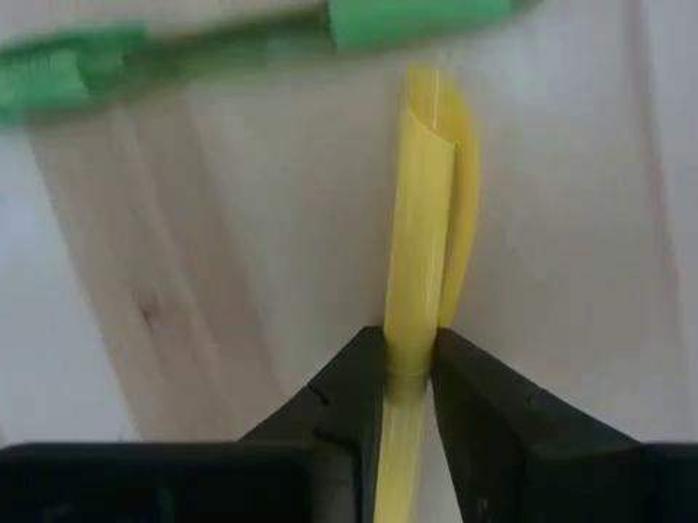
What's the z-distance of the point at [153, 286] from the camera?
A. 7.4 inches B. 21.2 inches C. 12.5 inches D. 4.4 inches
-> D
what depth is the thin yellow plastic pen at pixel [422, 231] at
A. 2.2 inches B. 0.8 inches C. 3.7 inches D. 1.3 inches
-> C
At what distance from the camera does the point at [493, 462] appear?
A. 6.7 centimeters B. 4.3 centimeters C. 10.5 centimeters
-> A
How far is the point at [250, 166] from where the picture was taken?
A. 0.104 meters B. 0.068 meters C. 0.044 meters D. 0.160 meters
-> A
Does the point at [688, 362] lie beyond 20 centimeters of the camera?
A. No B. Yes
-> A
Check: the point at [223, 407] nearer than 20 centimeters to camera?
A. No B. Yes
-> B
